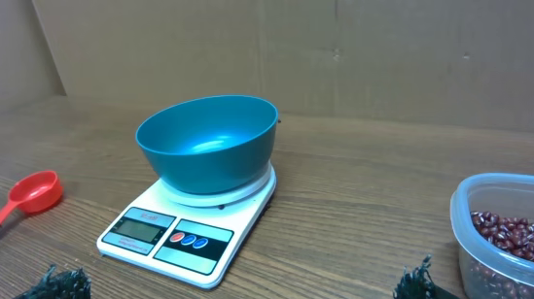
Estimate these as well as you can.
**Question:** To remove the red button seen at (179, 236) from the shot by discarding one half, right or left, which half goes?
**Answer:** Left.

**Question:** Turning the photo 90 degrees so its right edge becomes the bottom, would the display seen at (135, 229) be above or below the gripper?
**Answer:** Above.

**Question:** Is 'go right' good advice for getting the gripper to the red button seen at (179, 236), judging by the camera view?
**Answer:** No.

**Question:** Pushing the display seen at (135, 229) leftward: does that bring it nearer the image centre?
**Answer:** No.

